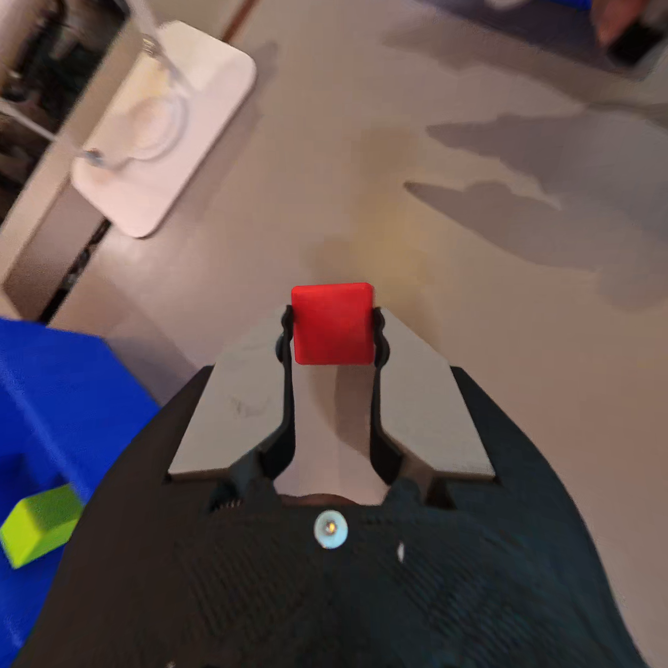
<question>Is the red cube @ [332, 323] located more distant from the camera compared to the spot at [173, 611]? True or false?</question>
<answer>true</answer>
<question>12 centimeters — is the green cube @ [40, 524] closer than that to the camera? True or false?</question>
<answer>false</answer>
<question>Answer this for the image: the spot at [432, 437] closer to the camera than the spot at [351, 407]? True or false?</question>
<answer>true</answer>
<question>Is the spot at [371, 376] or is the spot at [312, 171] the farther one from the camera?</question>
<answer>The spot at [312, 171] is deeper.</answer>
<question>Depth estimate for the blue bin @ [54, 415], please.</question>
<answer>18.8 centimeters from the camera.</answer>
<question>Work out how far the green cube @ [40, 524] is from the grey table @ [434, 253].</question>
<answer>Close to 41.3 centimeters.</answer>
